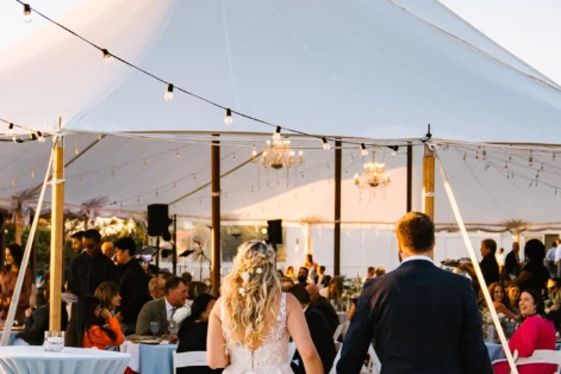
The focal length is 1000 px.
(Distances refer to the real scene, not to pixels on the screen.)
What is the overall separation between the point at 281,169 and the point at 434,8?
4.53 meters

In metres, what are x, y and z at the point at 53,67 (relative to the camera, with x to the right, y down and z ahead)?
(-1.70, -0.90, 7.49)

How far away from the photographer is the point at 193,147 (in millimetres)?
12561

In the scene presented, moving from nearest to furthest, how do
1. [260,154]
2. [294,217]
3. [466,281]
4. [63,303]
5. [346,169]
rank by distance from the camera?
[466,281]
[63,303]
[260,154]
[346,169]
[294,217]

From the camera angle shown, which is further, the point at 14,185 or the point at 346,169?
the point at 346,169

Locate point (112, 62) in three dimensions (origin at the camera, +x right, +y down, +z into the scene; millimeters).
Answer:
(-1206, -891, 7203)

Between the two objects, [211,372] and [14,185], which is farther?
[14,185]

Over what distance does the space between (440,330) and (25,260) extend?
113 inches

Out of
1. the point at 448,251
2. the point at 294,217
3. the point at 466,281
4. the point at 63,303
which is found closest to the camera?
the point at 466,281

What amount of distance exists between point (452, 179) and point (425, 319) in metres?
12.0

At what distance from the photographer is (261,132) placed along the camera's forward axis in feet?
22.0

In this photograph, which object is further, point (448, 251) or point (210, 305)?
point (448, 251)

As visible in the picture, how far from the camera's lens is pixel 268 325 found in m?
3.48

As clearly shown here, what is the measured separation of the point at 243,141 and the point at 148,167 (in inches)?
236

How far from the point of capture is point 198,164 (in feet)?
44.9

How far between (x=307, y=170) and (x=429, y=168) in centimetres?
868

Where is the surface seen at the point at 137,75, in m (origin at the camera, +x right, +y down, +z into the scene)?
(-1.00, -0.78, 7.05)

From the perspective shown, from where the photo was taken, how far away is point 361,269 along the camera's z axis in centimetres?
2308

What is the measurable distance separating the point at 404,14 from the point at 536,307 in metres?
2.76

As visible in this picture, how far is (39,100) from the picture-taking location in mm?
6831

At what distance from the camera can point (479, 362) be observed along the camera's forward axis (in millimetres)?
3365

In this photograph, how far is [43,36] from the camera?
814 centimetres

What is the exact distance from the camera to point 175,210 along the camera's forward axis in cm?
1726
